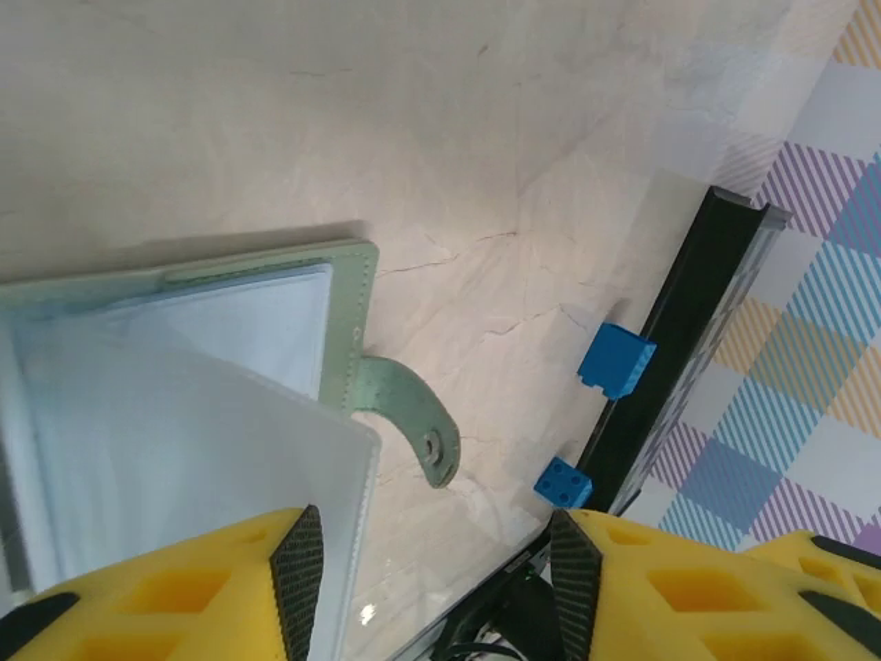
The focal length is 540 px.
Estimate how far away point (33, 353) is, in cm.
9.1
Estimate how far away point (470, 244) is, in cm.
19.1
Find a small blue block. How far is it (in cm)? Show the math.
Pixel: (560, 485)
Endpoints: (544, 472), (585, 501)
Span in the image = sqrt((585 - 544)**2 + (501 - 472)**2) = 50 px
True span ~ 3.7 cm
Distance from the camera = focal length * true span / span in the image = 540 * 3.7 / 50 = 40.0 cm
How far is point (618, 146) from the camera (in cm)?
24.7
